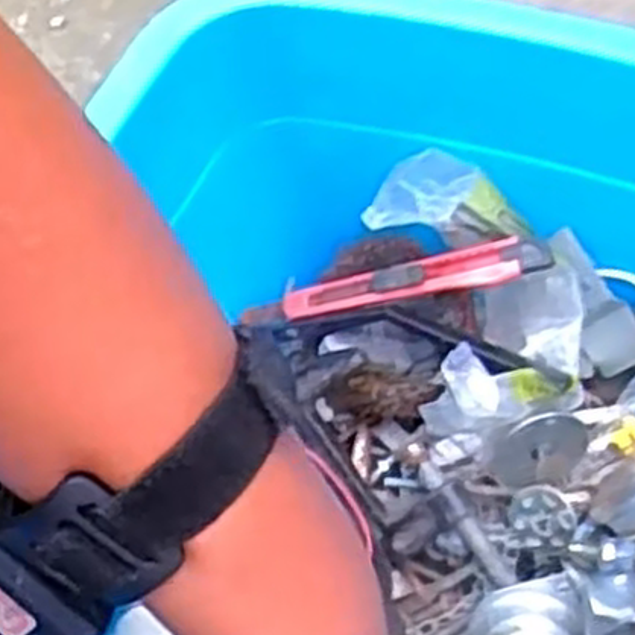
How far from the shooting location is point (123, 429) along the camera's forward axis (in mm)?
259

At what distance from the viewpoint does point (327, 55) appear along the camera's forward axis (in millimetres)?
445

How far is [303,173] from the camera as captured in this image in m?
0.498

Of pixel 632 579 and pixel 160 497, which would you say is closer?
pixel 160 497

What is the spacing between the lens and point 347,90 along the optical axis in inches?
18.15

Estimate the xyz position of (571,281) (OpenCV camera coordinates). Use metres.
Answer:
(0.104, -0.015, 0.465)

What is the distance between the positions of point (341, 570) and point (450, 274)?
19.8 cm

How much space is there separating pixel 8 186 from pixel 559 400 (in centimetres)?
26.6

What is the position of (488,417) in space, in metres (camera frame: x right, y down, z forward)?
(0.065, 0.038, 0.434)

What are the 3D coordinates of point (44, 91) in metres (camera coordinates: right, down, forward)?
(-0.059, -0.049, 0.253)

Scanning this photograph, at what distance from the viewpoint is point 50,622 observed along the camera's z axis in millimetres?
309

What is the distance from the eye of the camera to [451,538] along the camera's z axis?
0.473 m

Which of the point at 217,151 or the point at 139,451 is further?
the point at 217,151

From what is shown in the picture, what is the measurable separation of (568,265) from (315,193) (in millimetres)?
116

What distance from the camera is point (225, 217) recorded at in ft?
1.646

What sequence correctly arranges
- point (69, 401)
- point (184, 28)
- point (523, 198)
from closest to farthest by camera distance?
point (69, 401) → point (184, 28) → point (523, 198)

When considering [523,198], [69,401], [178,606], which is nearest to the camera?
[69,401]

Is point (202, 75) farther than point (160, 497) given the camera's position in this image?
Yes

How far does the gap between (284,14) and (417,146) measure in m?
0.076

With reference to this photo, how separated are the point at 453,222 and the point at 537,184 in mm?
37

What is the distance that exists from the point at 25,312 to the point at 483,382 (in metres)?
0.229

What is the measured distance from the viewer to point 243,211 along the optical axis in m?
0.503

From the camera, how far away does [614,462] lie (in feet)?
1.546
